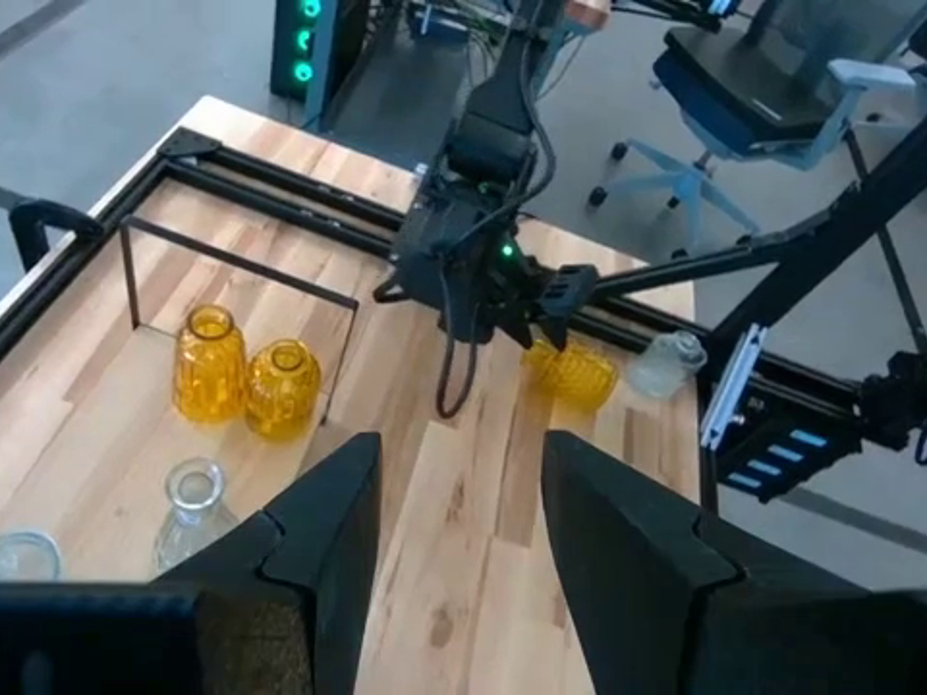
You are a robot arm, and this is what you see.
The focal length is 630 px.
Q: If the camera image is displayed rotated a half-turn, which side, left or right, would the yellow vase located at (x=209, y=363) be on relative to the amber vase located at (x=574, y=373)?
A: right
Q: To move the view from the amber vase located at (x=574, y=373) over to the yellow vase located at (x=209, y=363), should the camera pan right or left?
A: left
